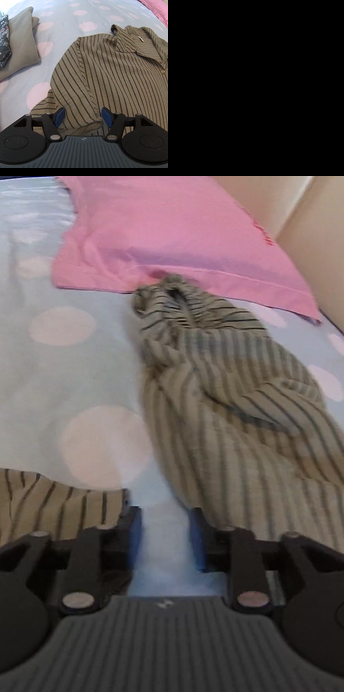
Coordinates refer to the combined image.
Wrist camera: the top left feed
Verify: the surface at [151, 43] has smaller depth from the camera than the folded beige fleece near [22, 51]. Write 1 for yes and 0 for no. 0
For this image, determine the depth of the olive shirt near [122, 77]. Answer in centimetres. 21.2 centimetres
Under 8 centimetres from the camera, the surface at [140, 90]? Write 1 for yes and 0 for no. 0
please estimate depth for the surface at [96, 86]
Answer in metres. 0.200 metres
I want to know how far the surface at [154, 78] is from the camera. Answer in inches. 8.2 inches
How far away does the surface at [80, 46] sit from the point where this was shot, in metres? 0.249 metres
